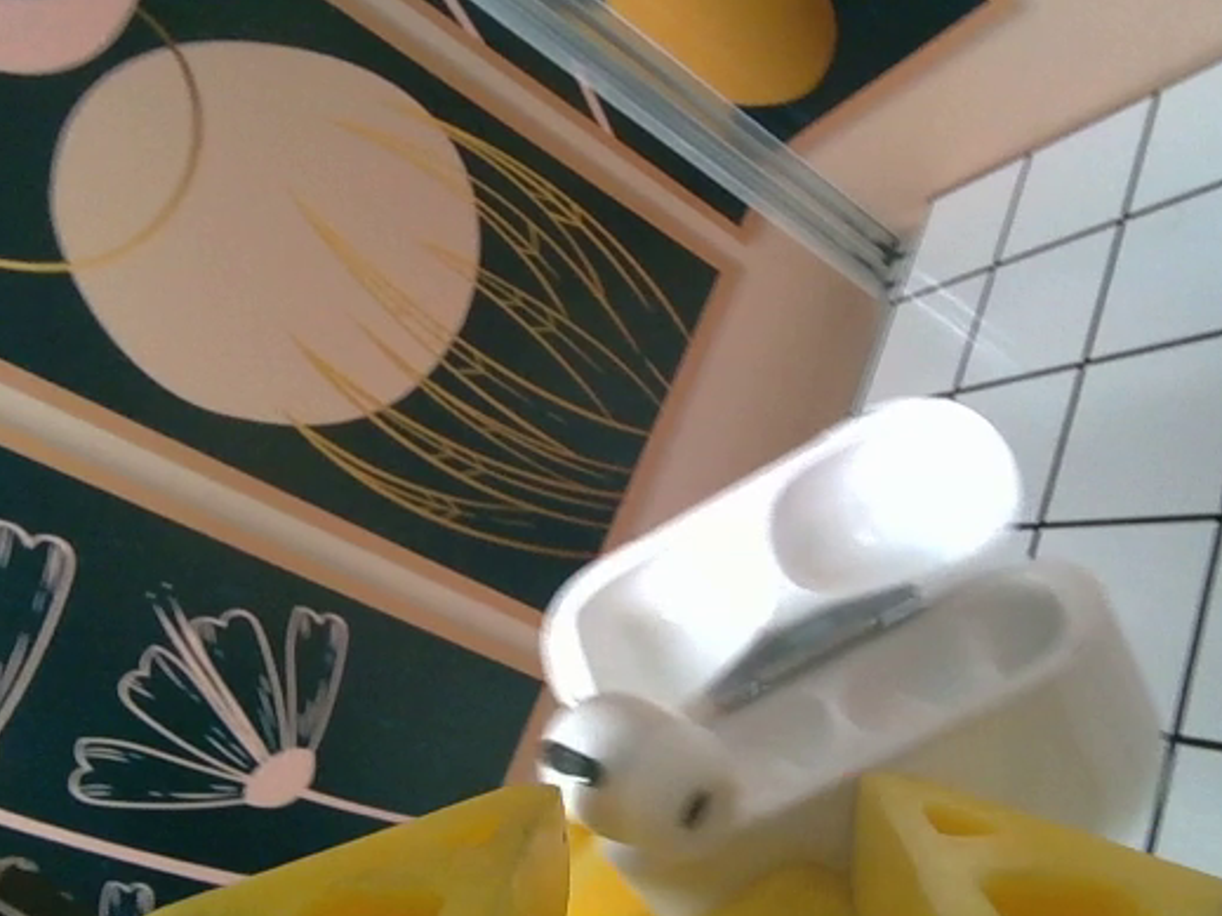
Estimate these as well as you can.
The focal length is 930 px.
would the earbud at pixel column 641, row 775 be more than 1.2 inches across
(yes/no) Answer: no
